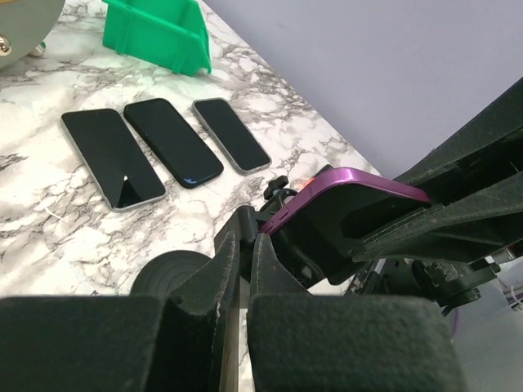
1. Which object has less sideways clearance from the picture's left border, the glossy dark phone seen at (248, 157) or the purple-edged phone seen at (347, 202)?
the glossy dark phone
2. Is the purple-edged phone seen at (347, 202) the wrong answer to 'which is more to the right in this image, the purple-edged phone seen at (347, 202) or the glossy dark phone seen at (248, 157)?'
no
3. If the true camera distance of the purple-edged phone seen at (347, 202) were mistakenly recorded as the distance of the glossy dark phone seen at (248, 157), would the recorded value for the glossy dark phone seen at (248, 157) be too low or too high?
too low
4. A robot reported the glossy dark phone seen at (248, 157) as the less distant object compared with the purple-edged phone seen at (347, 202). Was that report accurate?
no
